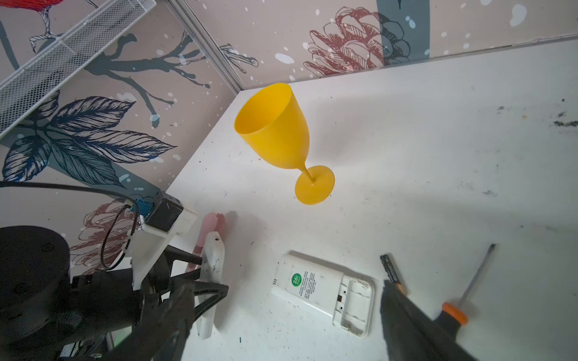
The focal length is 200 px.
Q: Comparing closeness to the camera, which of these claims is a mistake: the yellow goblet located at x=271, y=110 is nearer or the screwdriver located at x=452, y=319 is nearer?
A: the yellow goblet is nearer
Q: If this photo were rotated a quarter turn clockwise, would the screwdriver located at x=452, y=319 end up below or above the yellow goblet located at x=271, y=110?
A: below
Q: If the image were flipped top-to-bottom, would the yellow goblet located at x=271, y=110 lie to the left or right of the screwdriver located at x=452, y=319?
A: left
